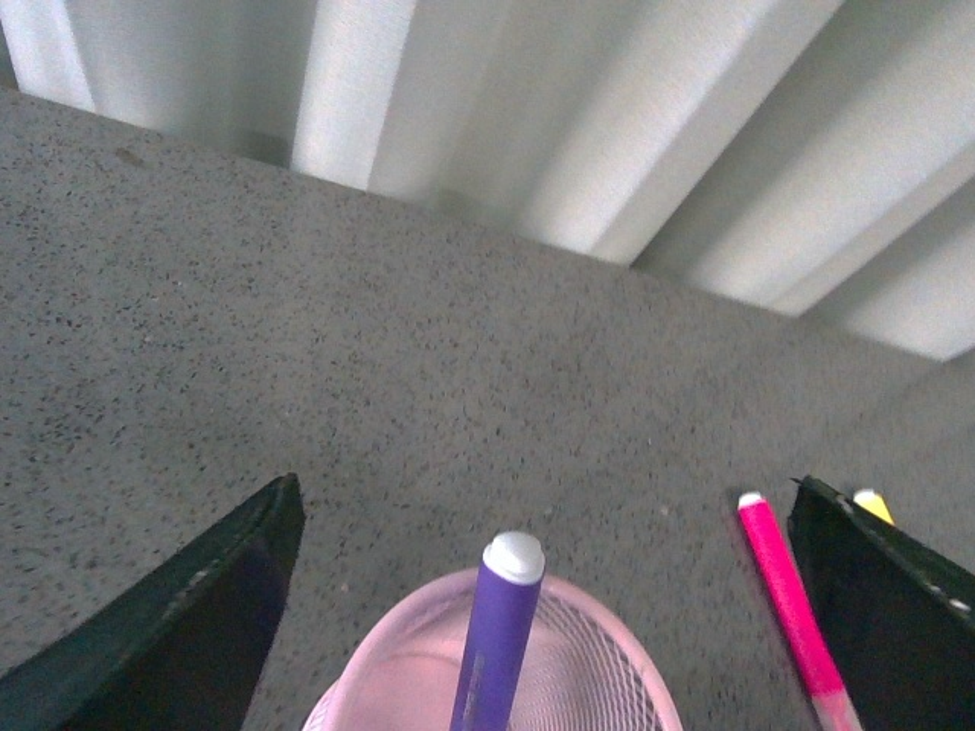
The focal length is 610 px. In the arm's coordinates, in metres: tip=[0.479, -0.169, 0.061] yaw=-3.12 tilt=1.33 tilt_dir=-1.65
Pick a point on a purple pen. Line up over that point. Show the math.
Purple pen: at (497, 640)
Spot straight below the gripper: (425, 634)
Gap right in the image ≈ 0.015 m
Gap up in the image ≈ -0.001 m
Image right, in the arm's axes = (cos(yaw), sin(yaw)) = (cos(-3.12), sin(-3.12)) = (-1.000, -0.022)
Image up, in the arm's axes = (-sin(yaw), cos(yaw)) = (0.022, -1.000)
Move = gap right × image right + gap up × image up = 0.015 × (-1.000, -0.022) + (-0.001) × (0.022, -1.000) = (-0.015, 0.001) m
Target = tip + move = (0.479, -0.169) + (-0.015, 0.001) = (0.464, -0.168) m
Distance to move = √((-0.015)² + 0.001²) = 0.015 m
Already lined up (within 0.02 m)? 0.015 < 0.02, so yes
